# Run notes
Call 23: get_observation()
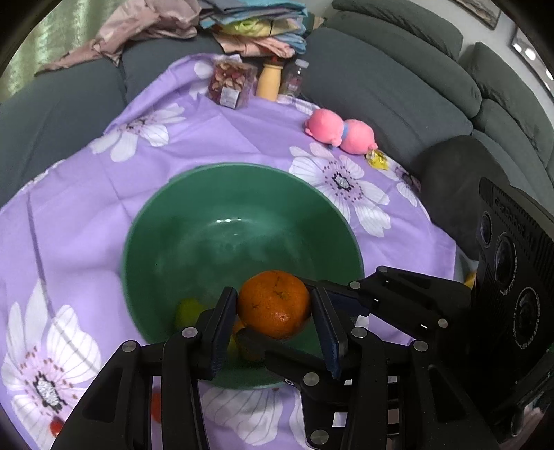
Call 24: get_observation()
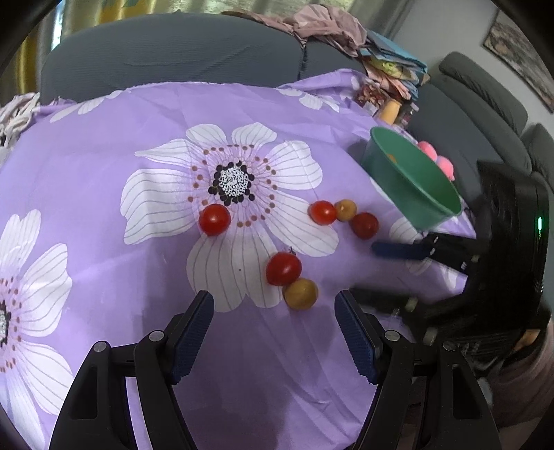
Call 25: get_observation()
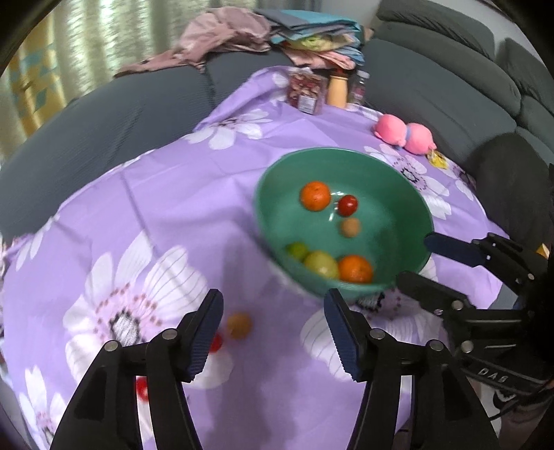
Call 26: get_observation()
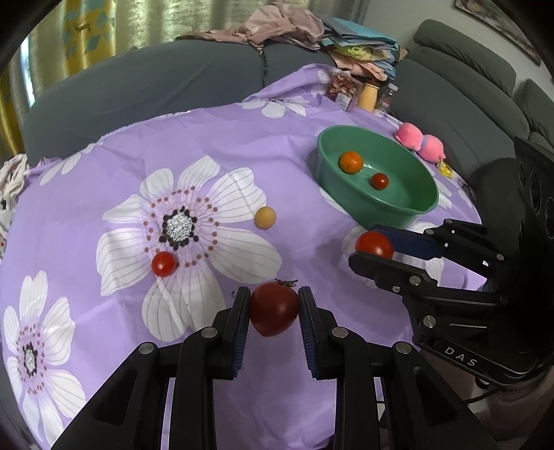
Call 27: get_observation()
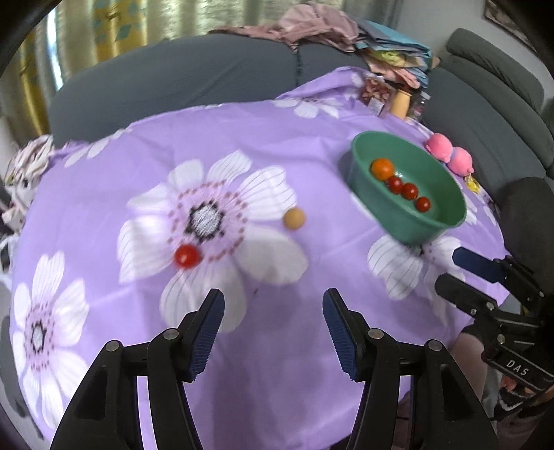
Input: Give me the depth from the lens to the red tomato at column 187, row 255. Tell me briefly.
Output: Somewhere near 208 mm.
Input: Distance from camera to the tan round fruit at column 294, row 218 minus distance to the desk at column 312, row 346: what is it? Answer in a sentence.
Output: My estimate is 69 mm.
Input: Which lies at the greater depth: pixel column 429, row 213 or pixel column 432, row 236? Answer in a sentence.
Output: It would be pixel column 429, row 213.
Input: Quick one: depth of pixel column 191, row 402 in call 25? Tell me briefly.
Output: 155 mm or so.
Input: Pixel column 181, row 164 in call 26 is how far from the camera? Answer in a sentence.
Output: I'd estimate 297 mm.
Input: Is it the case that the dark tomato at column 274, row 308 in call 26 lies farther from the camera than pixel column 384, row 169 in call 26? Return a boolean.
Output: false
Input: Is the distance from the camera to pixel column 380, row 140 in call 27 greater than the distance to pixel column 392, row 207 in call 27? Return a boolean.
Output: true
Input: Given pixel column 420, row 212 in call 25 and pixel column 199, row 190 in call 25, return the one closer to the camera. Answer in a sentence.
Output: It's pixel column 420, row 212 in call 25.
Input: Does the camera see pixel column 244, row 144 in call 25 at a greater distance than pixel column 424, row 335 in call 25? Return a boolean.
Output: true
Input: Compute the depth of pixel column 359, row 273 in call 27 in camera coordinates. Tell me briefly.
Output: 229 mm, roughly.
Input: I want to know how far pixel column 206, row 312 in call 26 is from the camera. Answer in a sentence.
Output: That's 195 mm.
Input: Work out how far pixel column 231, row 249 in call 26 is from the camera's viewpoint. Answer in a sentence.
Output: Pixel column 231, row 249 in call 26 sits about 242 mm away.
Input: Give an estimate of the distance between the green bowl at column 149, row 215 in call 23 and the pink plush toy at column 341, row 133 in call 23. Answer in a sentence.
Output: My estimate is 439 mm.
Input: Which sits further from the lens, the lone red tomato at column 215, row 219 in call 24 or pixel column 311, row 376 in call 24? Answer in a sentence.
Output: The lone red tomato at column 215, row 219 in call 24 is further away.
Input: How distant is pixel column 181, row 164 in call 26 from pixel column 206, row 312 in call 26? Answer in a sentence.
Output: It comes to 228 mm.
